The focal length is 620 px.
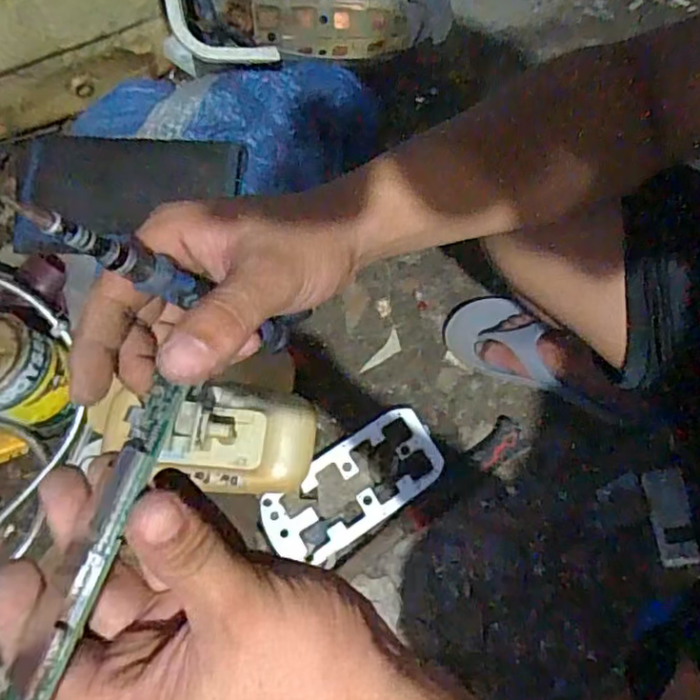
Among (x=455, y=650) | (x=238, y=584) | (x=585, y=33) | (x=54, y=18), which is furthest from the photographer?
(x=585, y=33)

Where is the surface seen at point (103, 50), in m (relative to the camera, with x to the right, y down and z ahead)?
(-0.345, -0.426, 0.883)

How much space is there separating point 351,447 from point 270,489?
0.106 m

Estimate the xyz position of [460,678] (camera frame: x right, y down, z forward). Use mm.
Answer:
(125, 351, 702)

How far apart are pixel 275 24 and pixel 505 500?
2.208 ft

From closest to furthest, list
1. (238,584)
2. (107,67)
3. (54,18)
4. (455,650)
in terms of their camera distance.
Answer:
(238,584) → (455,650) → (54,18) → (107,67)

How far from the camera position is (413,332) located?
83.7cm

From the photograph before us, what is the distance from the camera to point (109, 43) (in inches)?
34.51

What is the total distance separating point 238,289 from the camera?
0.235 metres

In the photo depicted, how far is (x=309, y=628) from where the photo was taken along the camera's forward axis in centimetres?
23.2

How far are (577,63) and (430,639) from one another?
0.925 m

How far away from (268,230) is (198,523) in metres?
0.112

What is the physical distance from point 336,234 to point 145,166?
0.513 metres

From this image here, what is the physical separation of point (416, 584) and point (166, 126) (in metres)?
0.594

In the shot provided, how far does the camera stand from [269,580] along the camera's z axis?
0.233m

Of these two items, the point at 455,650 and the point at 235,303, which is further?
the point at 455,650

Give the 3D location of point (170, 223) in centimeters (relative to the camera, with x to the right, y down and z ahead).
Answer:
(-7.3, -5.4, 26.4)

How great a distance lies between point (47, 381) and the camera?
77.5 centimetres

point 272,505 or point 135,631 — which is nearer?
point 135,631

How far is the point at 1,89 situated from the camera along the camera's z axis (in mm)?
851

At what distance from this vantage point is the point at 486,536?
74.8 cm

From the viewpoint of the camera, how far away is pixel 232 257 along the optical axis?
0.825 ft
